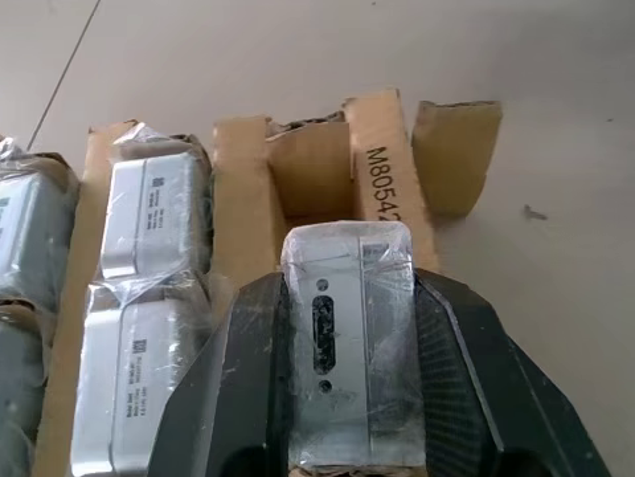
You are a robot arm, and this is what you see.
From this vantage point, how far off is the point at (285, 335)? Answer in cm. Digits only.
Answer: 8.4
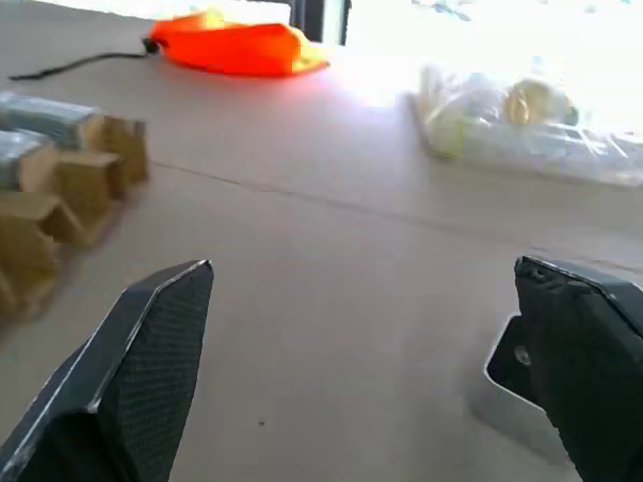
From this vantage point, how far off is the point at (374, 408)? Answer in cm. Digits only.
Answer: 15.7
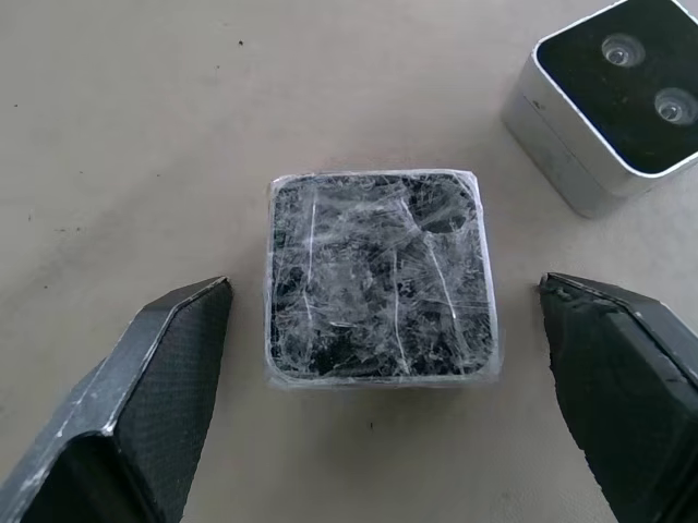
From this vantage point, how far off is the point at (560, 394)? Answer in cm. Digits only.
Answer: 8.2
